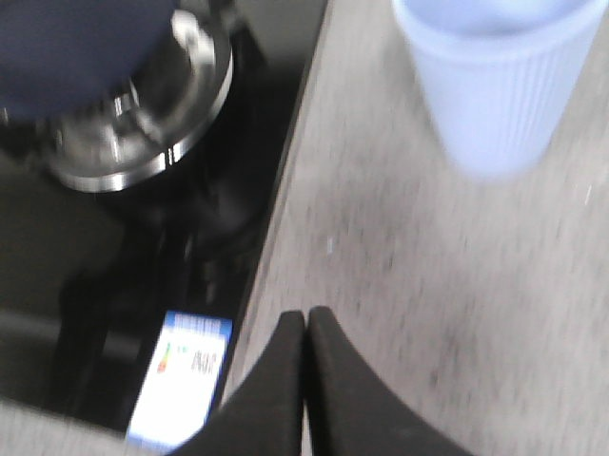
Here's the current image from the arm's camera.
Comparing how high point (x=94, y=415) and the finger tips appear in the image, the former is lower.
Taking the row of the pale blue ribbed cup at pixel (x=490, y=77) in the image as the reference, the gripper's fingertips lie below it.
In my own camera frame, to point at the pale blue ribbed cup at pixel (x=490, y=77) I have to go up.
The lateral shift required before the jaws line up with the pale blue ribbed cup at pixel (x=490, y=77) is 2.8 inches right.
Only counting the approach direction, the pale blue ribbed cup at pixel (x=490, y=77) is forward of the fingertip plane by 3.5 inches.
